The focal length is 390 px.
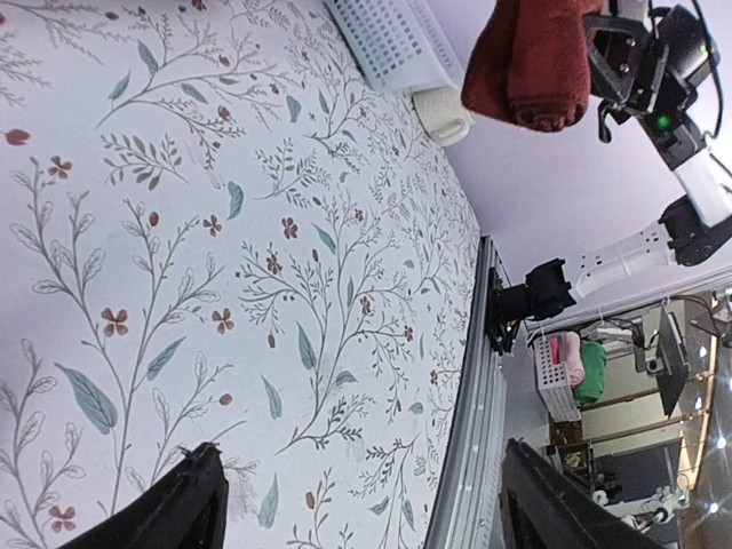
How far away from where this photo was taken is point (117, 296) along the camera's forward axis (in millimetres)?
149

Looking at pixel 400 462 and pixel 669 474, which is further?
pixel 669 474

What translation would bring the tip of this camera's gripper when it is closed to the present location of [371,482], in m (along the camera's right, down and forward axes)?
(0.006, 0.104, 0.163)

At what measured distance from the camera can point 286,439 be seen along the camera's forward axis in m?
0.208

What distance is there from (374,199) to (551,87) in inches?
9.18

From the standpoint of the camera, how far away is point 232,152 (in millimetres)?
239

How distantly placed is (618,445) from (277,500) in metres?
4.184

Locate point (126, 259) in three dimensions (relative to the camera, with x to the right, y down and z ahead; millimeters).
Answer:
(-110, -4, 158)

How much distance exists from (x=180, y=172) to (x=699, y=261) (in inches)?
26.25

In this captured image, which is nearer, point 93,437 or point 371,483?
point 93,437

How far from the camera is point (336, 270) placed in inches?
11.89

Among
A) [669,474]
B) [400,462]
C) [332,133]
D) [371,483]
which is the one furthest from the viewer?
[669,474]

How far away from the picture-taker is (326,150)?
34.3 cm

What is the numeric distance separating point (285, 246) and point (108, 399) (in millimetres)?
154

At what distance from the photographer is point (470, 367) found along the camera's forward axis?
500 millimetres

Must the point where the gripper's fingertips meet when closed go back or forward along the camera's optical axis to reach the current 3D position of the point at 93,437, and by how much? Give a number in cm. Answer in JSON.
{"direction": "forward", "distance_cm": 2.7}

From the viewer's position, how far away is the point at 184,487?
7.1 centimetres

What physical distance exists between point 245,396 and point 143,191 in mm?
119

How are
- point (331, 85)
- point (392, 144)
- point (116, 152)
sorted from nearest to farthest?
point (116, 152) < point (331, 85) < point (392, 144)

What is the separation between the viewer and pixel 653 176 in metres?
0.649

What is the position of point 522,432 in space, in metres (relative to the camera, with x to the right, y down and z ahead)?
(0.302, 0.312, 0.656)

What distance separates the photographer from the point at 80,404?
121 millimetres

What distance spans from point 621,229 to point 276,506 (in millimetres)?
863

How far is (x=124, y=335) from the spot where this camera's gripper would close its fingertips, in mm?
120

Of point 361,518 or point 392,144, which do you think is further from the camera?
point 392,144

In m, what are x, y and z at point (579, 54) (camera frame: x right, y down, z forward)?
(0.123, -0.122, 0.175)

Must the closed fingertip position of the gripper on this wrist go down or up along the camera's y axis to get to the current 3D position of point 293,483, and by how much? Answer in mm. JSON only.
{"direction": "down", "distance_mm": 72}
